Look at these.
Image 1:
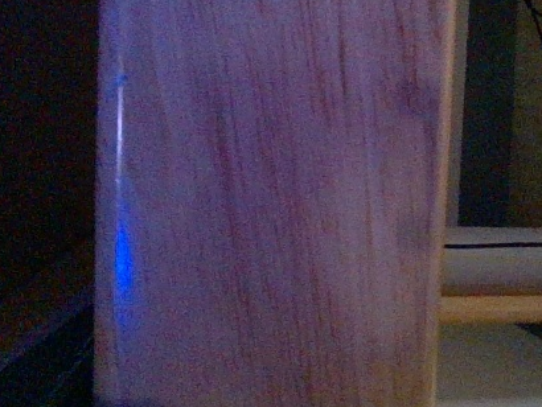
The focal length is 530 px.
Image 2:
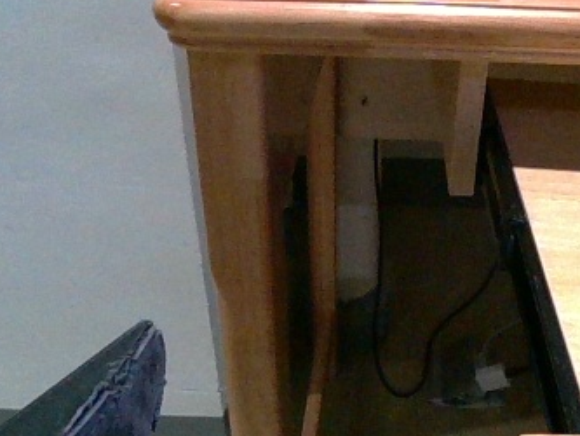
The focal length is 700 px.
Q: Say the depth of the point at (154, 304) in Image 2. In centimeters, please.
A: Roughly 80.7 cm from the viewpoint.
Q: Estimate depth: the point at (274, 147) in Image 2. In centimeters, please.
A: 39.4 cm from the camera.
